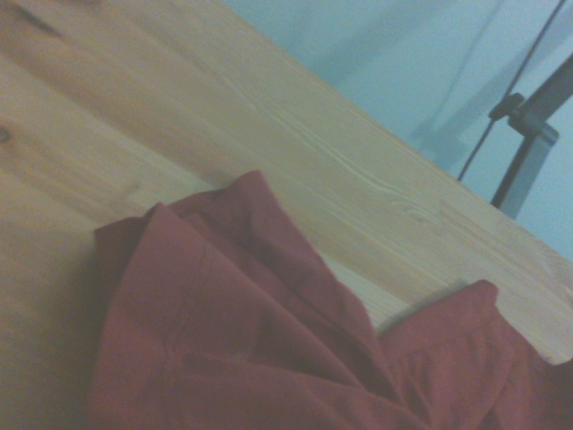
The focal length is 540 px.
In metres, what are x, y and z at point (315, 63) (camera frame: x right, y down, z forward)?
(0.039, -0.205, 0.734)

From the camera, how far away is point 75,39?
0.30 metres

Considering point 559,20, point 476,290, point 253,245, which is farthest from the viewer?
point 559,20

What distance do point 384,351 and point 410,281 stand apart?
2.77 inches

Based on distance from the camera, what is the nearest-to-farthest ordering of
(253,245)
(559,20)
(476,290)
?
1. (253,245)
2. (476,290)
3. (559,20)

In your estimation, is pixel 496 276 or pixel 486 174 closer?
pixel 496 276

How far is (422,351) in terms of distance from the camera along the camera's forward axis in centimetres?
31.2

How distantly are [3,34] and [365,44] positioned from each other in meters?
0.51

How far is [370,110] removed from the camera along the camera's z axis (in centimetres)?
76.9

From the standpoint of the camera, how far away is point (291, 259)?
0.27 metres

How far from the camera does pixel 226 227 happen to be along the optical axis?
10.78 inches

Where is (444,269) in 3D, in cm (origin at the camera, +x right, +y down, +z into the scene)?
(11.1, 3.8, 38.4)

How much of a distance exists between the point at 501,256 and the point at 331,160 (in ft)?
0.55

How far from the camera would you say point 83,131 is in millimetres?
271

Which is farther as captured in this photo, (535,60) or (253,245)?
(535,60)

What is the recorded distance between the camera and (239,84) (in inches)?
14.57

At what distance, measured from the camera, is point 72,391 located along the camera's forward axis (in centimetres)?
20.0

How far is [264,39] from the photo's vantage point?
425 millimetres

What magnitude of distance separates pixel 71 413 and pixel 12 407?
0.064ft

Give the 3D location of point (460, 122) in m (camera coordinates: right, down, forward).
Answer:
(0.243, -0.129, 0.761)

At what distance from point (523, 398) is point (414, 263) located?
0.344 feet

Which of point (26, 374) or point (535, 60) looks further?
point (535, 60)

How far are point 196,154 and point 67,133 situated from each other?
7.0 centimetres
